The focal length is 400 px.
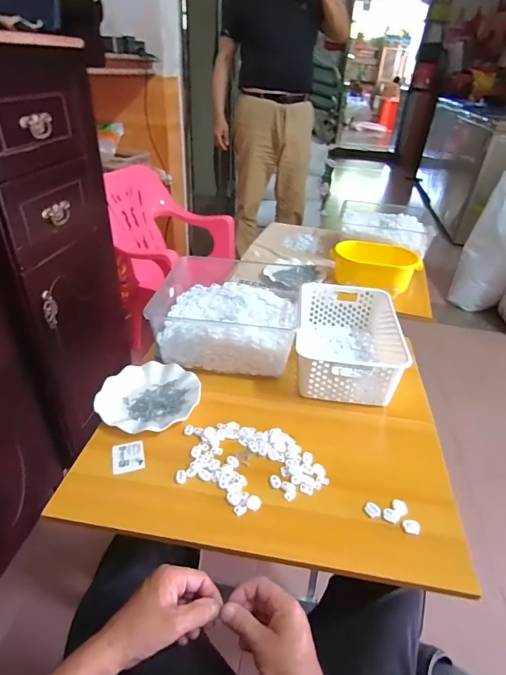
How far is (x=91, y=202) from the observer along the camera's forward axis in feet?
3.306

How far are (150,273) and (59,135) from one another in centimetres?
77.8

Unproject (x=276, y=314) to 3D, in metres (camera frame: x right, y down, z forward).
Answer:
(0.051, -0.051, 0.877)

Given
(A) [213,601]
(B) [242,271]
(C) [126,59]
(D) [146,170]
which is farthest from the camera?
(D) [146,170]

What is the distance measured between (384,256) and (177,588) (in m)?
0.987

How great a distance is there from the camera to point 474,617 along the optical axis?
3.180 feet

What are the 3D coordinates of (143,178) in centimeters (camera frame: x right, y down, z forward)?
(-46.0, -66.7, 168.8)

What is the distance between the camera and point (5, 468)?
3.052ft

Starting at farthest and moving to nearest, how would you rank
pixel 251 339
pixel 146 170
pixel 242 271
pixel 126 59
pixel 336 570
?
pixel 146 170 → pixel 126 59 → pixel 242 271 → pixel 251 339 → pixel 336 570

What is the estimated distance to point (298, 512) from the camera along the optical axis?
22.86 inches

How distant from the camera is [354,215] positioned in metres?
1.372

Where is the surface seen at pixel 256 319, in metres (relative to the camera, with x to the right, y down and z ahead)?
(0.007, -0.039, 0.857)

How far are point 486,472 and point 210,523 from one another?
1.051 metres

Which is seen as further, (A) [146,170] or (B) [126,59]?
(A) [146,170]

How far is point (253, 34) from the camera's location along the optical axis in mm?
1844

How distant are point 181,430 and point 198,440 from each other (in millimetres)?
36

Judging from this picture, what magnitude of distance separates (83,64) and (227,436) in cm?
84.0

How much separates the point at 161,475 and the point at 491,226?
2074mm

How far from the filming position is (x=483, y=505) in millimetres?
1182

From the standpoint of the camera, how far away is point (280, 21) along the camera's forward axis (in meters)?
1.785

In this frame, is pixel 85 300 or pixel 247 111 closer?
pixel 85 300

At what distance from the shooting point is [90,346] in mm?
1077
